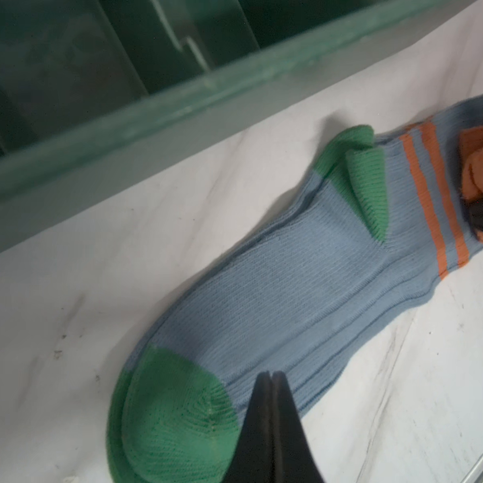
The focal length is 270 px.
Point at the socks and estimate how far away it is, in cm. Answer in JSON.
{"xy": [306, 292], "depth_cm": 14.3}
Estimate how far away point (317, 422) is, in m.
0.150
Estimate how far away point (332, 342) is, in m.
0.146
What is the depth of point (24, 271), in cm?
10.6
